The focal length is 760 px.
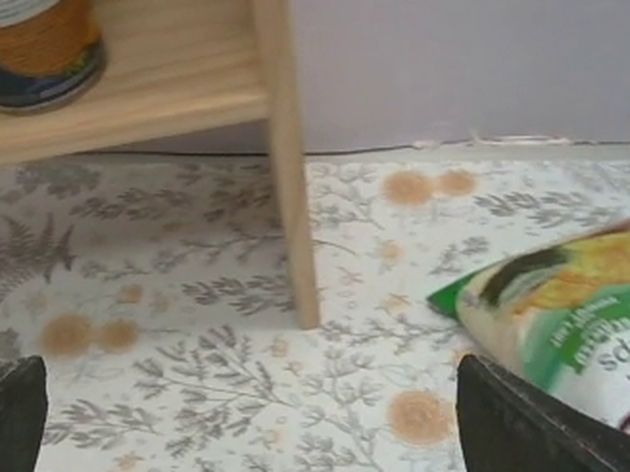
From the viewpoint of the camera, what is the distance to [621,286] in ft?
1.41

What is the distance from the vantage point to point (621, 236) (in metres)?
0.47

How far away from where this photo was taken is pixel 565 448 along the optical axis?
99mm

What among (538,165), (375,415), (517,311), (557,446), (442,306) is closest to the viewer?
(557,446)

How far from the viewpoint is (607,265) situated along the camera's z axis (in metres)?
0.45

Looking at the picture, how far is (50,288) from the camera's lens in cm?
57.6

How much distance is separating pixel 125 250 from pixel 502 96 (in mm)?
330

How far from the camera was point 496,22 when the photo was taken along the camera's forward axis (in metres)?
0.58

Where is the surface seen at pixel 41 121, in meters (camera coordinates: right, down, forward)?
(-0.138, -0.058, 0.375)

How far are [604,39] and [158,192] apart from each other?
369 mm

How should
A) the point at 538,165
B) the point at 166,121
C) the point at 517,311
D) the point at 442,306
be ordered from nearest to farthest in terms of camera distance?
1. the point at 166,121
2. the point at 517,311
3. the point at 442,306
4. the point at 538,165

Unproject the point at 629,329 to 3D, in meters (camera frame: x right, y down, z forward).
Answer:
(0.163, 0.049, 0.404)

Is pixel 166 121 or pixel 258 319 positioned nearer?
pixel 166 121

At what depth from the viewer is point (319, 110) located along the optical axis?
0.66 metres

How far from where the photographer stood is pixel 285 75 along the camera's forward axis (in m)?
0.37

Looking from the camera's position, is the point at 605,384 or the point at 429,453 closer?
the point at 605,384

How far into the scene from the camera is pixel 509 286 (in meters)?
0.48

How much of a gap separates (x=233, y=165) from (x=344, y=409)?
0.25 metres

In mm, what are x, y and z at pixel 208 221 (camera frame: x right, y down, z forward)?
(-87, -11, 610)

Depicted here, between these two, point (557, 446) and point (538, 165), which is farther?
point (538, 165)

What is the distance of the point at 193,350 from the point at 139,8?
0.23 metres

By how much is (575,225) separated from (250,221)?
0.25 m

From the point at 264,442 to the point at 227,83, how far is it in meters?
0.23
